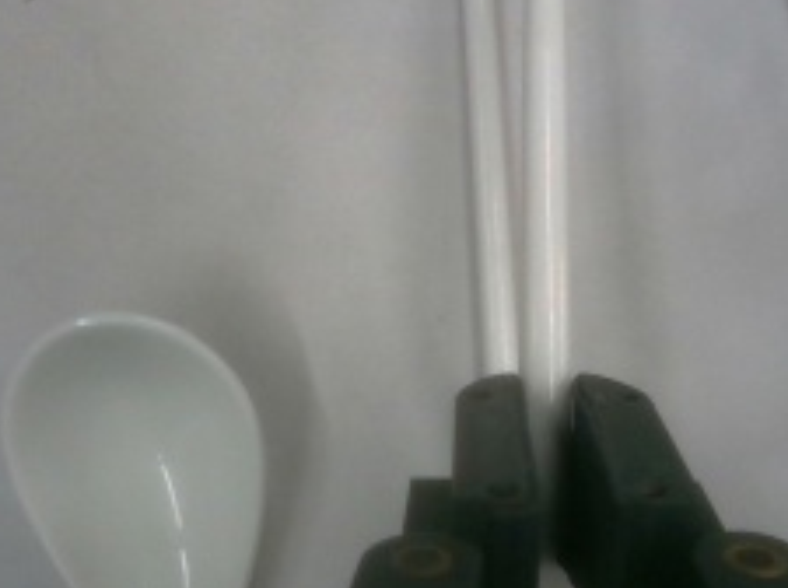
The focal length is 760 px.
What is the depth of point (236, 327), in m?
0.147
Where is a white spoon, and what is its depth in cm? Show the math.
Location: (127, 421)
Endpoints: (22, 497), (260, 480)
Apparent span = √((260 - 22)² + (497 - 480)²) = 239 px
Actual span ≈ 4.0 cm
Distance = focal length · actual span / apparent span = 760 · 4.0 / 239 = 12.7 cm
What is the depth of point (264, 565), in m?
0.149
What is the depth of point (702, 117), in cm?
15.6
